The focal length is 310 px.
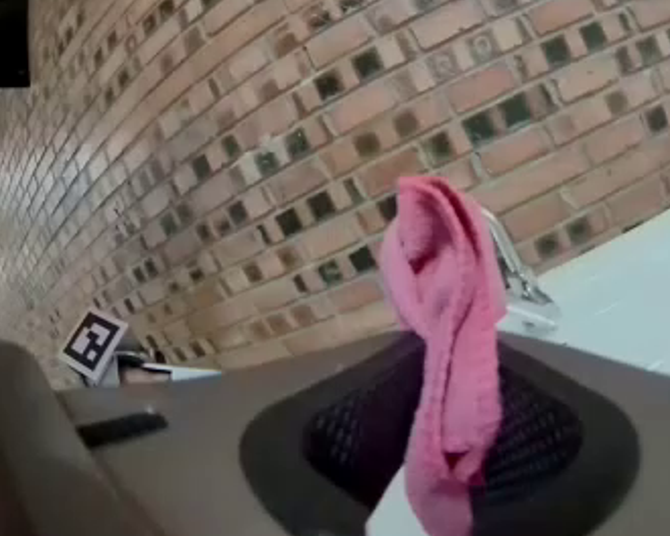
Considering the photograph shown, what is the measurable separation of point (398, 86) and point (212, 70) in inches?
15.30

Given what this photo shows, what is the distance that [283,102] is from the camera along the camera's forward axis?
20.46 inches

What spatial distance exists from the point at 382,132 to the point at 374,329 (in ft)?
1.290

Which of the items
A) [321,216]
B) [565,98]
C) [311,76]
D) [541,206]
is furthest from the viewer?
[321,216]

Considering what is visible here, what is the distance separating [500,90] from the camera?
0.375 metres

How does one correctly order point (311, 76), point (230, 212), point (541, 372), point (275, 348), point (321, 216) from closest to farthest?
point (541, 372) → point (311, 76) → point (321, 216) → point (230, 212) → point (275, 348)

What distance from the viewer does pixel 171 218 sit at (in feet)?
2.416

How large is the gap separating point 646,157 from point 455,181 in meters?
0.360

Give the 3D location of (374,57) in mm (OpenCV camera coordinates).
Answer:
(45, -340, 428)

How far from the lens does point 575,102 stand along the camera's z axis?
33.4cm

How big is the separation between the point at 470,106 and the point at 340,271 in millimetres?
390

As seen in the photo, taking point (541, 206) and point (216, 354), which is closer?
point (541, 206)

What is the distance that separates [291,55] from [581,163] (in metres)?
0.555

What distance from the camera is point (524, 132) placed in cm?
38.9

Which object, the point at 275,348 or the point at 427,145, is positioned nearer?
the point at 427,145

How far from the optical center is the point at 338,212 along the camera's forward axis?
22.38 inches

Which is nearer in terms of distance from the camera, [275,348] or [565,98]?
[565,98]

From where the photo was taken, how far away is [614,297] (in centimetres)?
37.3

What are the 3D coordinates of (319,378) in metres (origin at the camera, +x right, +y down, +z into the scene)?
(-0.005, 0.028, 0.083)

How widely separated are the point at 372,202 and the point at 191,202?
1.359ft

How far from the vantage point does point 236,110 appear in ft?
1.843

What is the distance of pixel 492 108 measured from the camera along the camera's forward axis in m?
0.393

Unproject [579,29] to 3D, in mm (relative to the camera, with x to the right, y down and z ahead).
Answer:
(371, -369, 276)
